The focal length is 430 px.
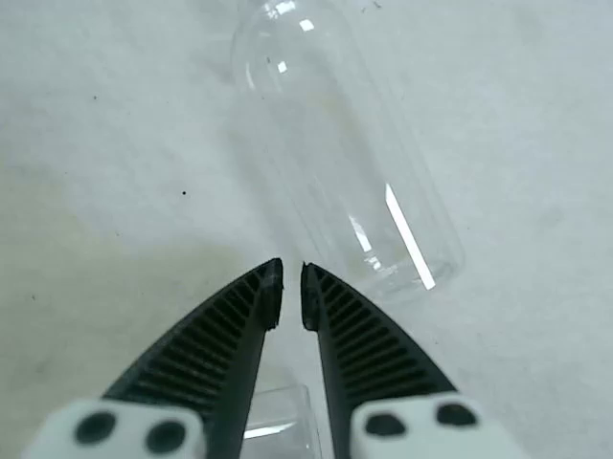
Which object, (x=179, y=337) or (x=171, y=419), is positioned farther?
(x=179, y=337)

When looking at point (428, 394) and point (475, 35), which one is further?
point (475, 35)

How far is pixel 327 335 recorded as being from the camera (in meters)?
0.10

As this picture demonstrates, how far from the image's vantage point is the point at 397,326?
10.2 centimetres

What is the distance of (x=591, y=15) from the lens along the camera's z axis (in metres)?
0.16

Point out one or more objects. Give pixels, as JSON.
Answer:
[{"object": "capless clear bottle", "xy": [345, 163]}]

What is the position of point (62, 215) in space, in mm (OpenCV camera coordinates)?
(-88, -5, 151)

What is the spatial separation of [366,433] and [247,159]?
0.349 ft

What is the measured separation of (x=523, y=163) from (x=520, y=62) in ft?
0.12

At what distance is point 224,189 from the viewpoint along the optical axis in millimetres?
155

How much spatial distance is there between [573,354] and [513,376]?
0.03 m

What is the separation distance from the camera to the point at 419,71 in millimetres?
157

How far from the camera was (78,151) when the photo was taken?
0.492 feet

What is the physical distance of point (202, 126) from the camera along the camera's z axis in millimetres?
152

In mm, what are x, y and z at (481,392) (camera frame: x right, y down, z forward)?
(65, 64, 169)

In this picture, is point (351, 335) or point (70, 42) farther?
point (70, 42)

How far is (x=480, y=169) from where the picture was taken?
6.35 inches
